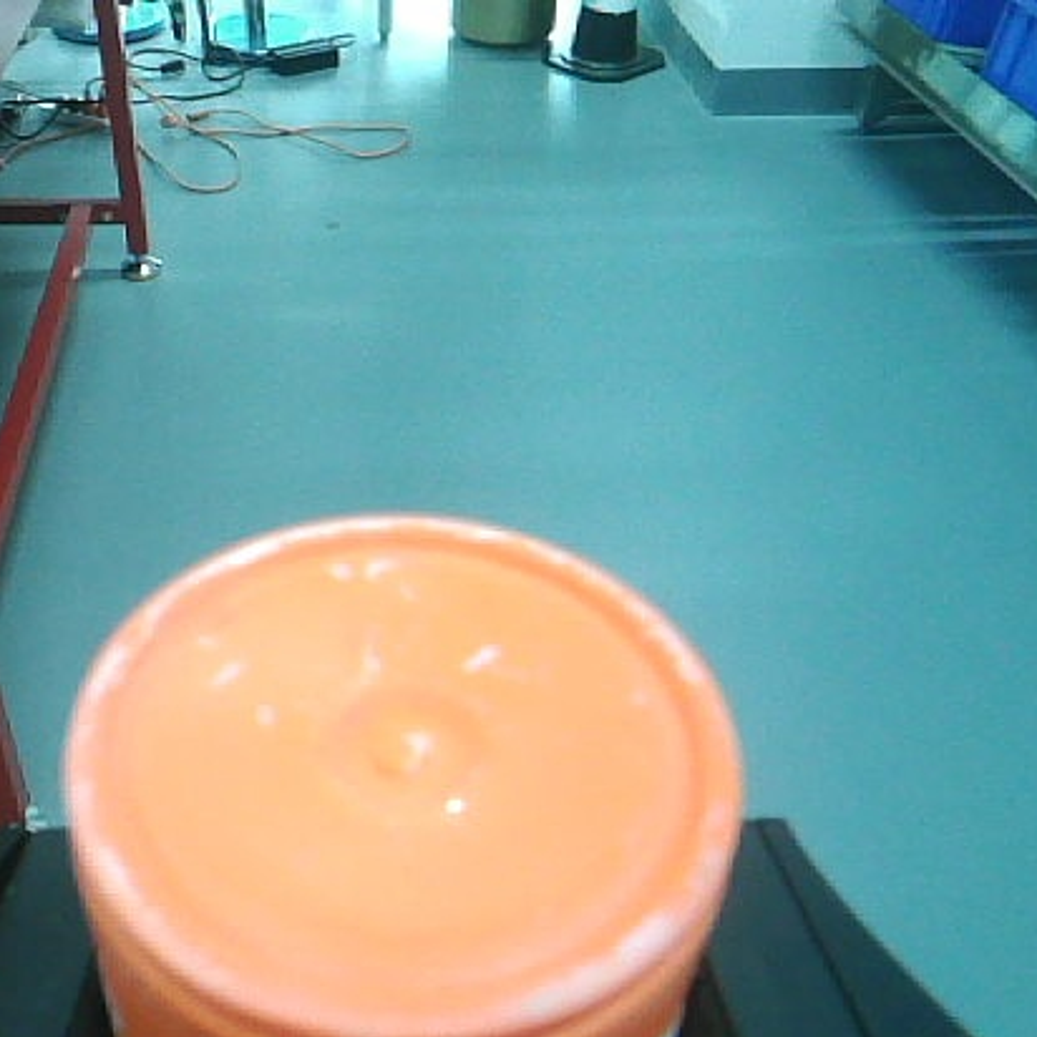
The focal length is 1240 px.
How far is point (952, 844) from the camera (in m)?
1.430
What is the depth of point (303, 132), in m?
2.849
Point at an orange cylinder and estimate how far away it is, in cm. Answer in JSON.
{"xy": [401, 753], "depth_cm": 9.6}
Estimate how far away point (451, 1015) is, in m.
0.080
